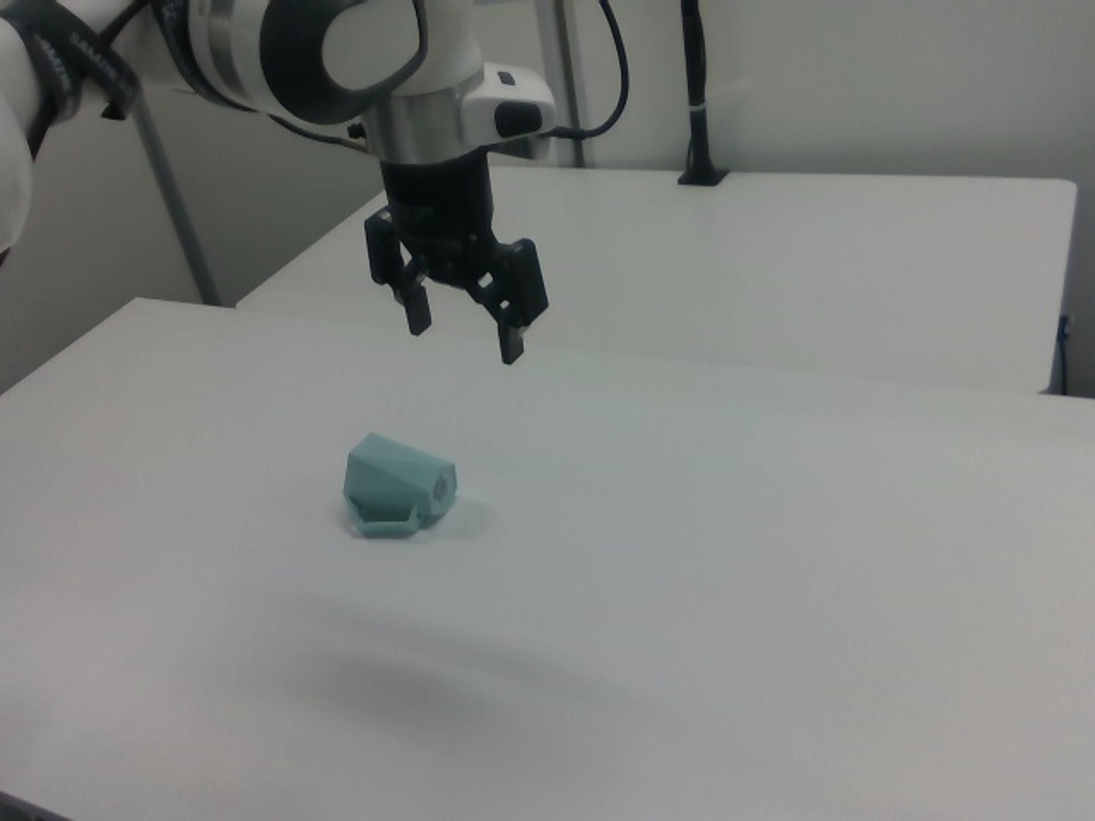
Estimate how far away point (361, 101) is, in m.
0.594
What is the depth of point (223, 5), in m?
0.565
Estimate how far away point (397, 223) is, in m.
0.727
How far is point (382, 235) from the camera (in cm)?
78.7
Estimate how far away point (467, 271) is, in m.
0.748
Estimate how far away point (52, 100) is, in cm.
57.0
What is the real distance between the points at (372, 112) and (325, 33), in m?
0.111
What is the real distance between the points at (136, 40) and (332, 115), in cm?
12.8
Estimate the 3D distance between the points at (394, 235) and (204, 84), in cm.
20.5
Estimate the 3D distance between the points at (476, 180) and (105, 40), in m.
0.241
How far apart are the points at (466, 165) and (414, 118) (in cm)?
5.6
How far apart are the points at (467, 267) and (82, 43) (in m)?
0.282
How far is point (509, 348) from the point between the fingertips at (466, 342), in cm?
5.2
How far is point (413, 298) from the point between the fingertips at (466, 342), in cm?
5.4
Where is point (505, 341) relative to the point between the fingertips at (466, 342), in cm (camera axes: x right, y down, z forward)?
3.3, 0.2, -4.4
